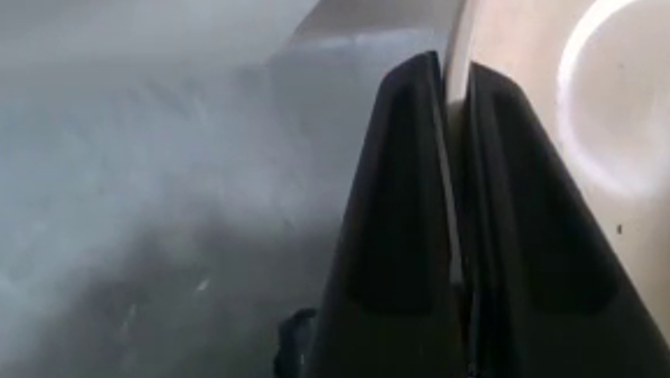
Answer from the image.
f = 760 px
Operator: Which of point (100, 75) and point (571, 19) is the camera farther from?
1) point (100, 75)
2) point (571, 19)
Robot: 1
Operator: In this photo, does point (566, 54) lie less than 9.5 in from the point the shot was taken from?
1) No
2) Yes
Robot: 2
Operator: Depth reading at point (15, 228)?
1) 27 in
2) 17 in
Robot: 1
Operator: I want to know how far point (606, 198) is from the camera.
1) 3 in
2) 2 in
3) 6 in
Robot: 3
Operator: the depth at point (17, 365)?
1) 7 in
2) 27 in
3) 4 in
4) 14 in
Robot: 2
